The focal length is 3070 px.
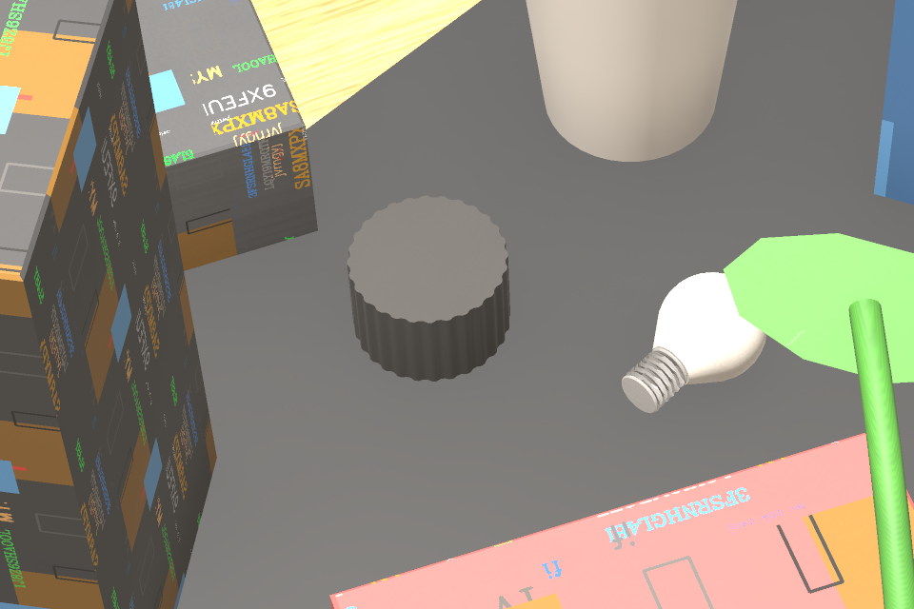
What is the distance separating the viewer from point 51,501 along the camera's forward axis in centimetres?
62.9

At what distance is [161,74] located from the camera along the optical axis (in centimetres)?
77.9

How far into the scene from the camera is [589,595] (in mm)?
516

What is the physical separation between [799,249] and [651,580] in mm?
148

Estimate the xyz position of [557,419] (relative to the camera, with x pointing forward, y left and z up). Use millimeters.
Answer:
(764, -25, -29)

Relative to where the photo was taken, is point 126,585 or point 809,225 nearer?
point 126,585

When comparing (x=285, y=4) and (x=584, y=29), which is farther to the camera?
(x=285, y=4)

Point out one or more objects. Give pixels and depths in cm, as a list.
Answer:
- bulb (694,343): 75.0 cm

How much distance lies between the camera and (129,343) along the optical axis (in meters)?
0.656

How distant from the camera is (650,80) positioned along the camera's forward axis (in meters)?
0.782

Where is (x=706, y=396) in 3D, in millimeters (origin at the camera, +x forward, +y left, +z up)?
(767, -62, -23)

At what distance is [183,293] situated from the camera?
27.63 inches

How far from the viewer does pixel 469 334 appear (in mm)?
762

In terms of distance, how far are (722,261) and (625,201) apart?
1.26 inches

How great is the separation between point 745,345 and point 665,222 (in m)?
0.060

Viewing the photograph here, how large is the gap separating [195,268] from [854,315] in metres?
0.438

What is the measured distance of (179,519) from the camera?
2.380ft
